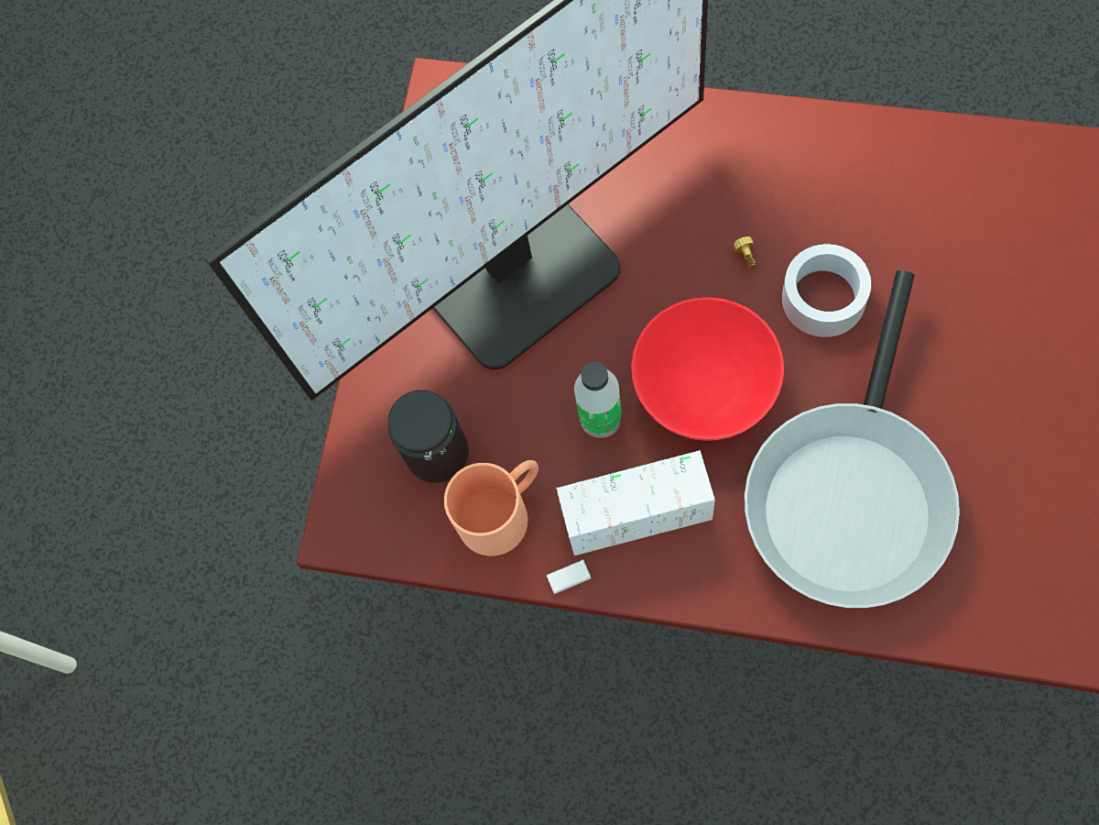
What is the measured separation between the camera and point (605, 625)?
2239 mm

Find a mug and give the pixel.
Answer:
(489,506)

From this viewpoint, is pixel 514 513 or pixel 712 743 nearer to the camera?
pixel 514 513

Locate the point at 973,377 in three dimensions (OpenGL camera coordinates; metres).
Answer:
(0.508, 0.042, -1.608)

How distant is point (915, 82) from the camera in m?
2.523

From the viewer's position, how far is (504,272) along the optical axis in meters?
1.675

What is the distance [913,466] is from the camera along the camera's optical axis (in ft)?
5.149

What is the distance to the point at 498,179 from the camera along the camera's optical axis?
4.784ft

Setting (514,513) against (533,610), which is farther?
(533,610)

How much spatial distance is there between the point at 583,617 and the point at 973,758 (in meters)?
0.658

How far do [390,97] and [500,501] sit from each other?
1.261 metres

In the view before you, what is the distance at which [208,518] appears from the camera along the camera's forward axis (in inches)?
92.87

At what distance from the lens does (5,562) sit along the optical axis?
2.364 meters

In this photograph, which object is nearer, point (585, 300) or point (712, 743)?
point (585, 300)

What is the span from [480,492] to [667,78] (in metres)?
0.531

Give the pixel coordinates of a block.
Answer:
(569, 577)

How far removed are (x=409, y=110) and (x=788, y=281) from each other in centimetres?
56.8

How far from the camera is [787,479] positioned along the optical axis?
62.28 inches

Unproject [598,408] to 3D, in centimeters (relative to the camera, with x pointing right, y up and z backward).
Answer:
(5.6, 0.5, -152.3)
